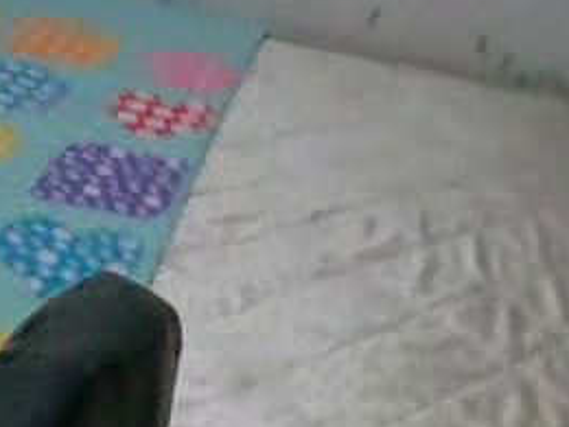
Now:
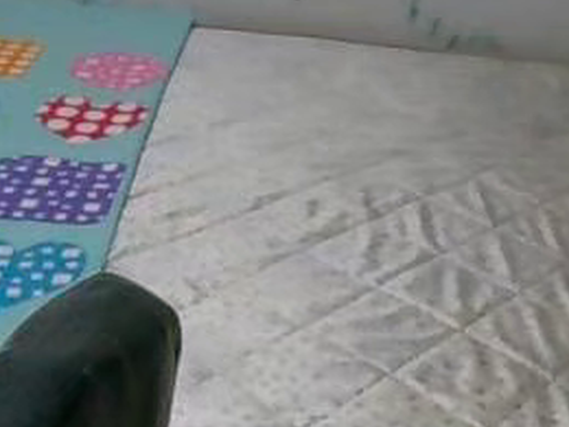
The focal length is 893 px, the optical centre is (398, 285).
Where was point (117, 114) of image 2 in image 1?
[184, 114]
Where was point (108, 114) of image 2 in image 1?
[176, 113]
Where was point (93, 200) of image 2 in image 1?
[153, 194]
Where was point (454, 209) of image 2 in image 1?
[510, 244]
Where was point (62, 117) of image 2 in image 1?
[131, 110]
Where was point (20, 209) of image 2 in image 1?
[83, 195]
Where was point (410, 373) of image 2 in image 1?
[455, 404]
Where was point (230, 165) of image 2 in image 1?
[291, 176]
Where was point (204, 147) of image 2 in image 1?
[267, 156]
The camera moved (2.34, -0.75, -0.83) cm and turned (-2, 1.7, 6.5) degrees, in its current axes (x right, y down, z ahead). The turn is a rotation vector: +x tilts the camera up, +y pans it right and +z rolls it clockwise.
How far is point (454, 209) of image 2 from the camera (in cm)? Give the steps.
Same point in image 1: (510, 244)
Lens distortion: small
With the camera's turn undone = (510, 244) rotated by (2, -1.7, -6.5) degrees = (476, 202)
Shift in x = 476 - 454 = 22 px
Pixels from centre = 476 - 398 = 78 px
Depth = (focal length · move right - pixels from centre · move ahead) / shift = (893 · 2.34 - 78 · (-0.83)) / 22 = (2089.62 - (-64.74)) / 22 = 2154.36 / 22 = 97.9 cm
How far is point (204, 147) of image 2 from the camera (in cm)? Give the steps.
Same point in image 1: (267, 156)
Lens distortion: small
With the camera's turn undone = (267, 156) rotated by (2, -1.7, -6.5) degrees = (223, 141)
Shift in x = 223 - 204 = 19 px
Pixels from centre = 223 - 398 = -175 px
Depth = (focal length · move right - pixels from centre · move ahead) / shift = (893 · 2.34 - (-175) · (-0.83)) / 19 = (2089.62 - 145.25) / 19 = 1944.37 / 19 = 102.3 cm
